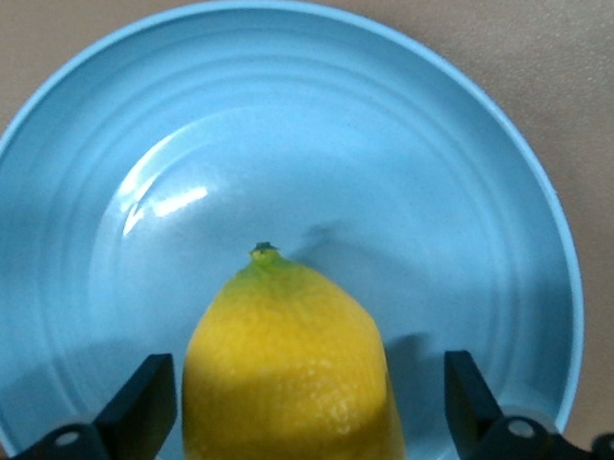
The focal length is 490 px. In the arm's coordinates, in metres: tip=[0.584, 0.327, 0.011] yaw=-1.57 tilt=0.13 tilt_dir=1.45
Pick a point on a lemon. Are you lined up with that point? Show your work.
Lemon: pixel (287, 396)
Spot straight below the gripper: (310, 361)
Error right in the image ≈ 0.003 m
Error up in the image ≈ 0.014 m (measured in the arm's xy plane; from this camera angle, the point appears below the landing spot)
Image right, in the arm's axes = (cos(yaw), sin(yaw)) = (cos(-1.57), sin(-1.57)) = (0.001, -1.000)
Image up, in the arm's axes = (-sin(yaw), cos(yaw)) = (1.000, 0.001)
Move = error right · image right + error up · image up = 0.003 · (0.001, -1.000) + 0.014 · (1.000, 0.001) = (0.014, -0.003) m
Target = tip + move = (0.584, 0.327) + (0.014, -0.003) = (0.598, 0.324) m
Distance to move = √(0.014² + (-0.003)²) = 0.014 m
Lined up (within 0.02 m)? 0.014 < 0.02, so yes
